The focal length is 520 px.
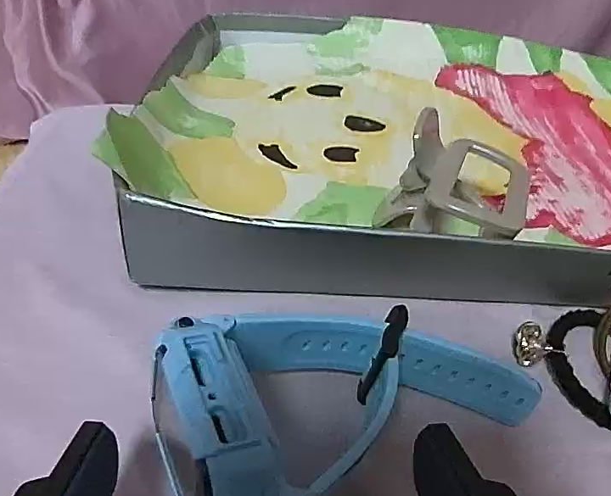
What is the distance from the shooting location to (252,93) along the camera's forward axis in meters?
0.301

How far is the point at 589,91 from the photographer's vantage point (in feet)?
1.161

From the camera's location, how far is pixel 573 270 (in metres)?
0.167

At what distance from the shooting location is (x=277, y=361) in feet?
0.463

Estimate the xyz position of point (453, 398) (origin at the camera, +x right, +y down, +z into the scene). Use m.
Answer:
(0.045, 0.044, 0.149)

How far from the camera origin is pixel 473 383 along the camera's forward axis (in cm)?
14.5

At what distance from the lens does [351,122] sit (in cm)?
28.2

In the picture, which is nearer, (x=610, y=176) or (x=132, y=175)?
(x=132, y=175)

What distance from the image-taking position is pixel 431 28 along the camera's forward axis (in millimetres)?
354

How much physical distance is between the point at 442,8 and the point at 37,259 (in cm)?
93.1

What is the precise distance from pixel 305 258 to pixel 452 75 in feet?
0.805

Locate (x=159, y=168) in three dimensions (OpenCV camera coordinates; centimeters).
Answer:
(-5.6, -3.1, 19.5)

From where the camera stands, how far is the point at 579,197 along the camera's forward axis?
25.0cm

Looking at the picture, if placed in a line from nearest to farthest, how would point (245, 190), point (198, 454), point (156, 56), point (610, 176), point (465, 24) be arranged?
1. point (198, 454)
2. point (245, 190)
3. point (610, 176)
4. point (156, 56)
5. point (465, 24)

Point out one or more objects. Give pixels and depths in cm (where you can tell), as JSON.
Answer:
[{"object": "grey tray", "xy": [445, 275], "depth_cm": 16.8}, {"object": "black hair tie", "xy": [597, 377]}, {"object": "blue watch", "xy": [241, 419], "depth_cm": 9.7}]

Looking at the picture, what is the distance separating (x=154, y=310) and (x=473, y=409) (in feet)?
0.352

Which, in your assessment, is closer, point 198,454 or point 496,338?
point 198,454

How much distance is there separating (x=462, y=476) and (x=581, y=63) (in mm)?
389
